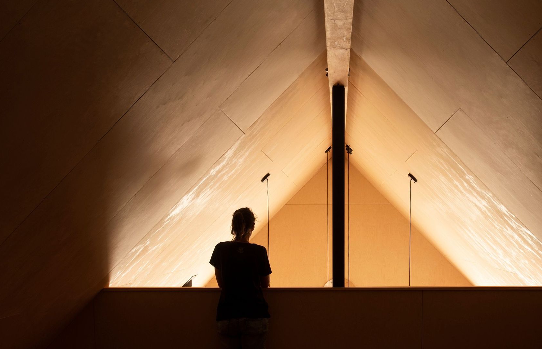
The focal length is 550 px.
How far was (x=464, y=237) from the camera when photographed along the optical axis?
5965 millimetres

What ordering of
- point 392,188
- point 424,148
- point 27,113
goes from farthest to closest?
1. point 392,188
2. point 424,148
3. point 27,113

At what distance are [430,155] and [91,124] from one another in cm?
316

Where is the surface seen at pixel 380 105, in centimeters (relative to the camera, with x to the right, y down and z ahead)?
(99, -62, 489)

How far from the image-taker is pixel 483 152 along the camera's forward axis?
10.9ft

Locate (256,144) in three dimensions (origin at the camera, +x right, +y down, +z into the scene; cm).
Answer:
(-12, -27, 501)

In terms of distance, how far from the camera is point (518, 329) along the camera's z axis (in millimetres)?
3498

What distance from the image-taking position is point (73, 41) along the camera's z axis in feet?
5.97

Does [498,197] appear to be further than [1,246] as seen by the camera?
Yes

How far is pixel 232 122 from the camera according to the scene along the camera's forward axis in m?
3.83

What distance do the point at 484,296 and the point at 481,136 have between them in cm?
112

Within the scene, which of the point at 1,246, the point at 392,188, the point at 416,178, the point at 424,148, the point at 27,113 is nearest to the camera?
the point at 27,113

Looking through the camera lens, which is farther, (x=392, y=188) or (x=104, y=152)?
(x=392, y=188)

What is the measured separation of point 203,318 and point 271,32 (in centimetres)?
190

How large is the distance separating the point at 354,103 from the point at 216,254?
2649 mm

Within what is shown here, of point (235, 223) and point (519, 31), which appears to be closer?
point (519, 31)

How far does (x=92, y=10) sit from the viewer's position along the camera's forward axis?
5.89ft

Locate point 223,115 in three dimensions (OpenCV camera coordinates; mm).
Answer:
(-289, -370, 3577)

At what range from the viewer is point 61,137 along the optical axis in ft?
7.03

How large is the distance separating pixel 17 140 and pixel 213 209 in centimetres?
363

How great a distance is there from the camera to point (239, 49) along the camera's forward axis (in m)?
2.91

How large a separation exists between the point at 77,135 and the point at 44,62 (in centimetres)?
49

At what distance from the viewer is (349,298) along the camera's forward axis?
3632 mm
